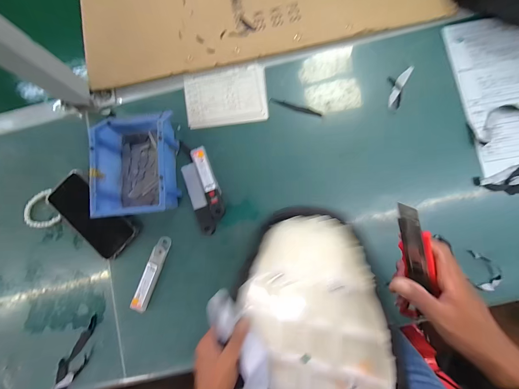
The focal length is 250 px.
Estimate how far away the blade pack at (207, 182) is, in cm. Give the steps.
Edge pixels: (195, 148), (221, 218)
Physical span: about 13.2 cm
Span in the image = sqrt((221 - 195)^2 + (218 - 148)^2) = 75 px
Distance = focal length * physical span / span in the image = 250 * 13.2 / 75 = 44.0 cm
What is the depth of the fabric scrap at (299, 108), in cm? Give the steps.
Edge pixels: (270, 100), (322, 115)
Physical span: about 10.1 cm
Span in the image = sqrt((322 - 270)^2 + (115 - 100)^2) = 54 px
Distance = focal length * physical span / span in the image = 250 * 10.1 / 54 = 46.8 cm
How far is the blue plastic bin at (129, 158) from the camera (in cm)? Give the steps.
Edge pixels: (135, 114), (135, 214)
Physical span: about 16.7 cm
Span in the image = 214 - 114 = 100 px
Distance = focal length * physical span / span in the image = 250 * 16.7 / 100 = 41.8 cm
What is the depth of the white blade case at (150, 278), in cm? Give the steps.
Edge pixels: (166, 236), (136, 311)
Physical span: about 13.8 cm
Span in the image = sqrt((166 - 136)^2 + (311 - 236)^2) = 81 px
Distance = focal length * physical span / span in the image = 250 * 13.8 / 81 = 42.6 cm
